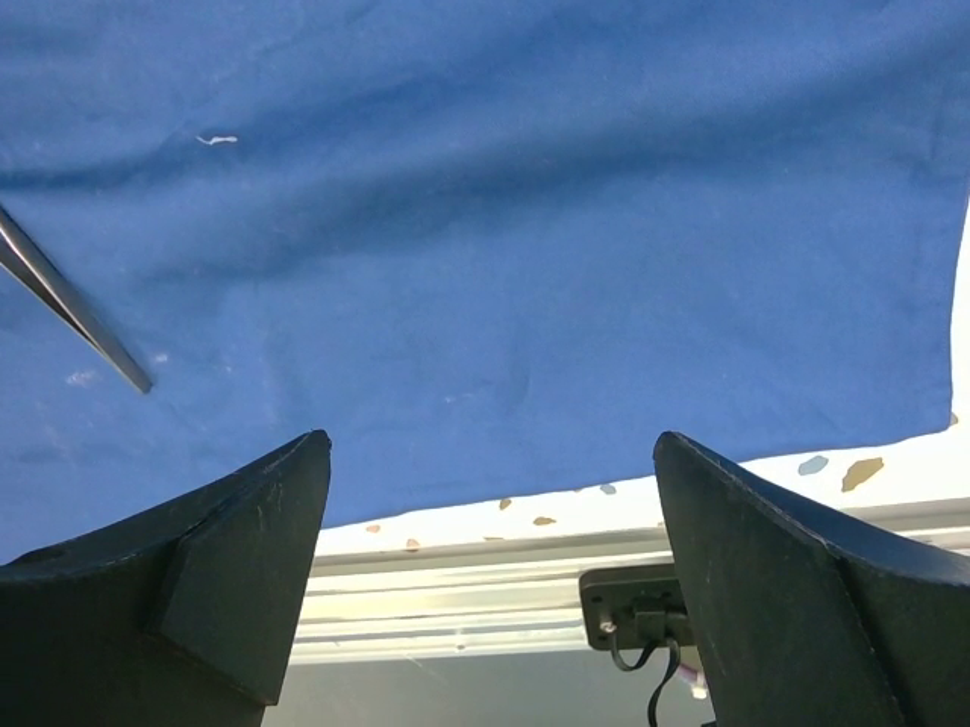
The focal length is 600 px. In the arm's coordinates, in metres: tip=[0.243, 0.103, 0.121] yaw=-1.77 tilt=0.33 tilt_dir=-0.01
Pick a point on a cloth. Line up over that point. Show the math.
Cloth: pixel (493, 241)
Where the gripper would land: (512, 273)
Error right in the image ≈ -0.008 m
Error up in the image ≈ 0.014 m
Image right, in the arm's axes = (cos(yaw), sin(yaw)) = (cos(-1.77), sin(-1.77)) = (-0.198, -0.980)
Image up, in the arm's axes = (-sin(yaw), cos(yaw)) = (0.980, -0.198)
Move = error right · image right + error up · image up = -0.008 · (-0.198, -0.980) + 0.014 · (0.980, -0.198) = (0.015, 0.005) m
Target = tip + move = (0.243, 0.103) + (0.015, 0.005) = (0.258, 0.108) m
Length of the move = √(0.015² + 0.005²) = 0.016 m
Lined up before the move (within 0.02 m)? 0.016 < 0.02, so yes
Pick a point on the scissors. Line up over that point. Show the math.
Scissors: pixel (21, 256)
Where the gripper would land: (512, 273)
Error right in the image ≈ -0.191 m
Error up in the image ≈ 0.011 m
Image right, in the arm's axes = (cos(yaw), sin(yaw)) = (cos(-1.77), sin(-1.77)) = (-0.198, -0.980)
Image up, in the arm's axes = (-sin(yaw), cos(yaw)) = (0.980, -0.198)
Move = error right · image right + error up · image up = -0.191 · (-0.198, -0.980) + 0.011 · (0.980, -0.198) = (0.049, 0.185) m
Target = tip + move = (0.243, 0.103) + (0.049, 0.185) = (0.292, 0.288) m
Length of the move = √(0.049² + 0.185²) = 0.191 m
Lined up before the move (within 0.02 m)? 0.191 ≥ 0.02, so no
